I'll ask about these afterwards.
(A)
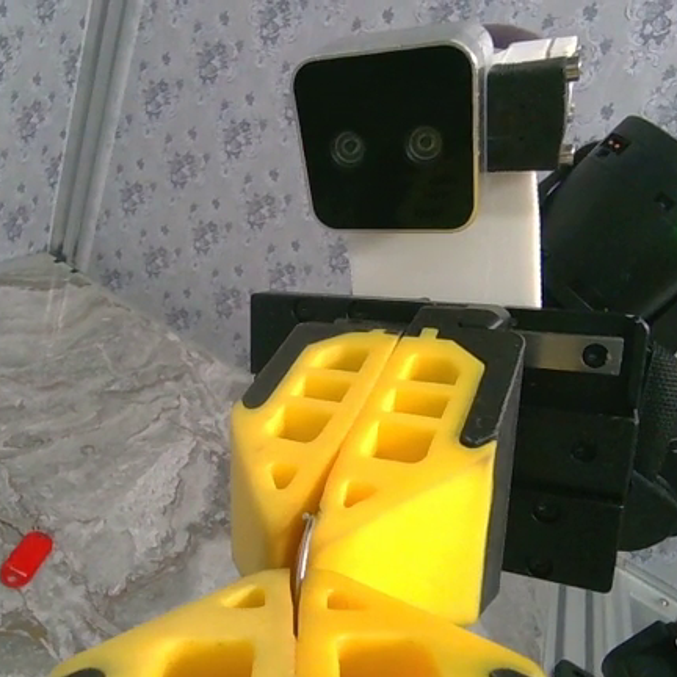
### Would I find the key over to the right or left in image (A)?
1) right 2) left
2

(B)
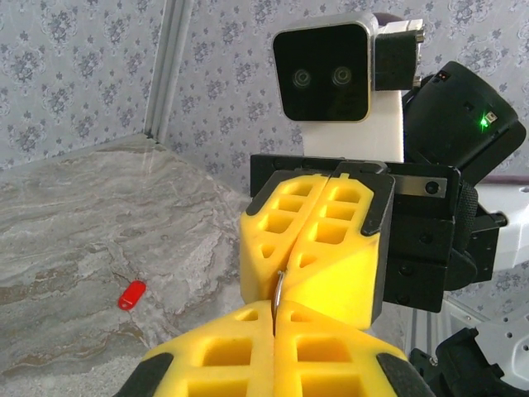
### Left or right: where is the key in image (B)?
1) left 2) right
1

